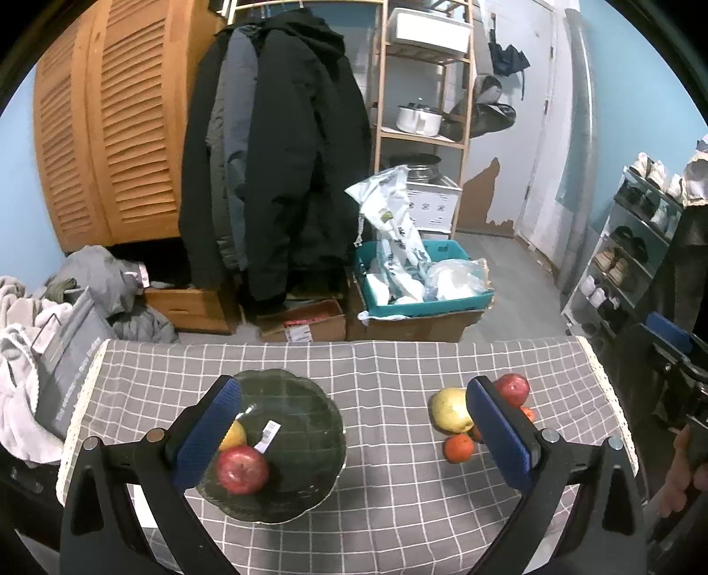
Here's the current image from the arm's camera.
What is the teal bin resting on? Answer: A brown cardboard box
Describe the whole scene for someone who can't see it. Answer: A table with a grey checked cloth holds a dark scalloped plate and several pieces of fruit, with a black and blue gripper reaching in on each side. Behind it are hanging dark coats, a slatted wooden cabinet, a rack with pots and containers, and a teal bin full of bags. Shoes sit on a rack at the right, near a worn white door.
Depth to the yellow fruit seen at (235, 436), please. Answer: 32.3 cm
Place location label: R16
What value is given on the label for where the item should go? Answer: R16
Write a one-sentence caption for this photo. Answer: Two robot grippers reach over fruit on a checked tablecloth in a cluttered room.
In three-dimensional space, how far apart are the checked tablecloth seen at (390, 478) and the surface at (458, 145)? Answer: 88.0 cm
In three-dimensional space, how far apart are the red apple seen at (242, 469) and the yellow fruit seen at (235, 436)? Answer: 6.1 cm
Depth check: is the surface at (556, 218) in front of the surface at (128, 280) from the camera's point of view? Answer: No
